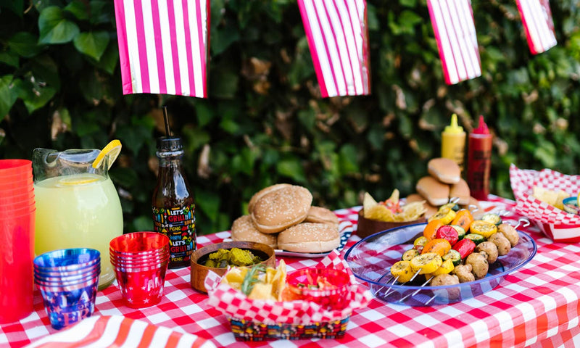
How far is the red ketchup bottle @ <479, 161> from me, looking through this camera?
A: 1.7 meters
B: 5.9 meters
C: 3.1 meters
A: 1.7 meters
Would you say the glass pitcher of lemonade lies more than 0.5 meters from where the camera is?
A: No
B: Yes
B: Yes
So how far away from us is the point at <273, 233> in this picture?
A: 1.4 meters
B: 0.8 meters
A: 1.4 meters
Give the depth of the woven basket with liner relative to the camera.
A: 1.8 meters
B: 0.6 meters
C: 0.3 meters
D: 1.0 meters
D: 1.0 meters
Checking: how far is the wooden bowl of pickle @ <228, 258> from my camera right now?
A: 1.2 meters
B: 5.4 meters
C: 2.5 meters
D: 0.6 meters
A: 1.2 meters
